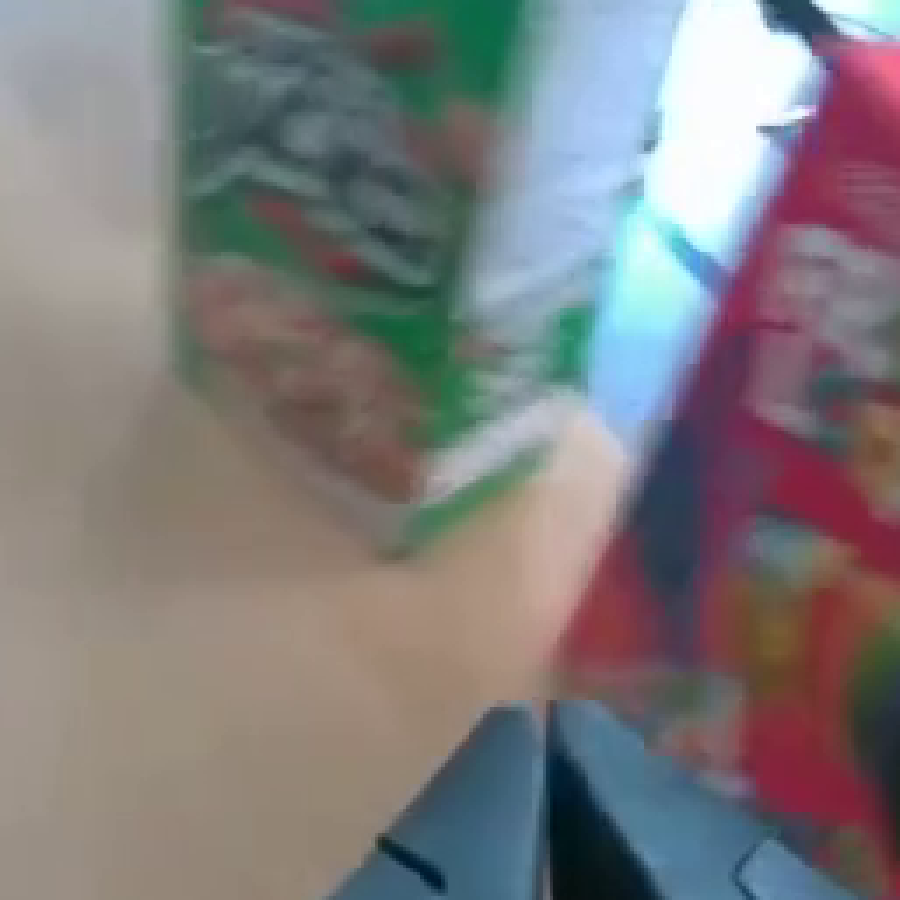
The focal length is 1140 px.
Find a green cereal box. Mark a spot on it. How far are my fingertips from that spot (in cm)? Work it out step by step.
Where the fingertips would meet: pixel (551, 742), depth ≈ 10.9 cm
Green cereal box: pixel (425, 54), depth ≈ 16.0 cm
Ahead = object depth - fingertip depth = 16.0 - 10.9 = 5.1 cm
Right of the fingertips ≈ -1.3 cm
Down from the fingertips ≈ -8.8 cm
Distance = √(ahead² + right² + down²) = √(5.1² + (-1.3)² + (-8.8)²) = 10.3 cm
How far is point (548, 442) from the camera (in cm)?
23.6
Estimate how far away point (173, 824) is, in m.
0.175
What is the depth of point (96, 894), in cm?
16.6
